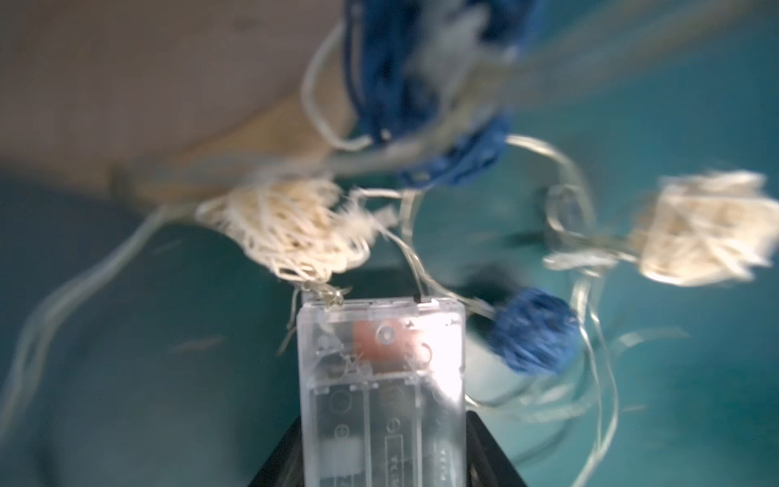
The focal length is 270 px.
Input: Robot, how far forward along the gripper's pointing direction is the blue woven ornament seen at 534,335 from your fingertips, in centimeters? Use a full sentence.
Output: For the fingertips to be even with the blue woven ornament seen at 534,335, the arm must advance 1.4 centimeters.
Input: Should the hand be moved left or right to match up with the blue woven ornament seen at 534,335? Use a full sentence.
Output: From the hand's current position, the blue woven ornament seen at 534,335 is to the right.
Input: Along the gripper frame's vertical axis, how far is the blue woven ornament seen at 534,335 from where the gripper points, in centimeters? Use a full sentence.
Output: The TCP, moving up or down in the gripper frame to center on the blue woven ornament seen at 534,335, needs to go 2.1 centimeters up.
